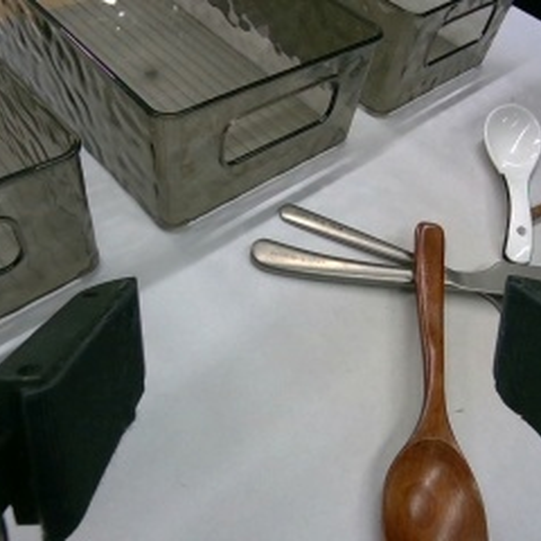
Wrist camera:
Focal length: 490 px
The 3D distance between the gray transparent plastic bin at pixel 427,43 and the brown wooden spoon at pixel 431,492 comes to 0.280 m.
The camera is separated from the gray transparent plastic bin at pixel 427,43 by 0.329 m.
